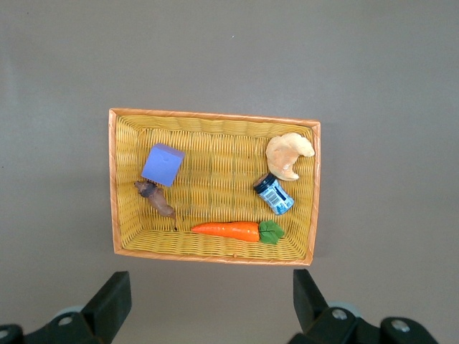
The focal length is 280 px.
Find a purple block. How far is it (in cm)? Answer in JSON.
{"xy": [165, 159], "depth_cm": 51.8}
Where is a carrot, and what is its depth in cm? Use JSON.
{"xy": [244, 231], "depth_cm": 56.8}
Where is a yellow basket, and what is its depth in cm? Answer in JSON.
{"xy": [224, 146], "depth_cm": 57.6}
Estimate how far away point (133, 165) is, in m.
0.557
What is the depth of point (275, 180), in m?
0.555
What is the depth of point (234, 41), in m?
0.555
